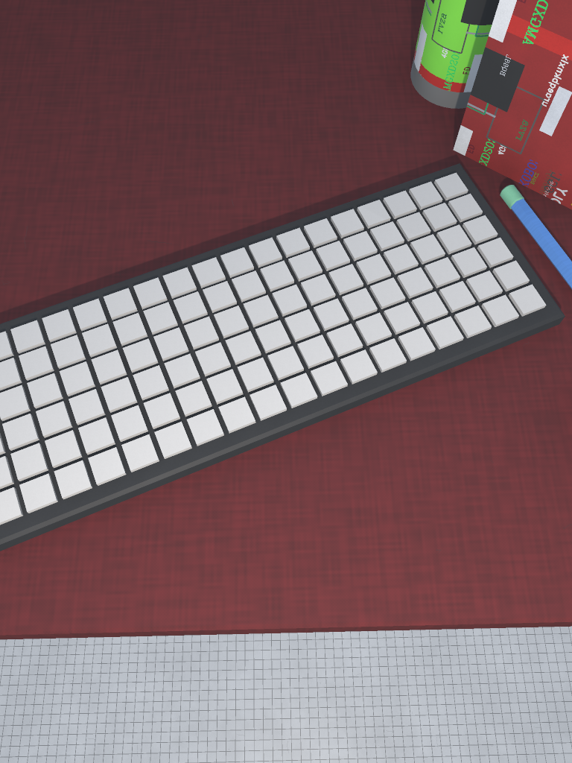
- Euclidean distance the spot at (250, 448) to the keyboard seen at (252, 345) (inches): 2.4
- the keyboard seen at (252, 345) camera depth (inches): 16.1
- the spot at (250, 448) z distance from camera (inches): 15.6
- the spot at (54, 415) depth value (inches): 15.3
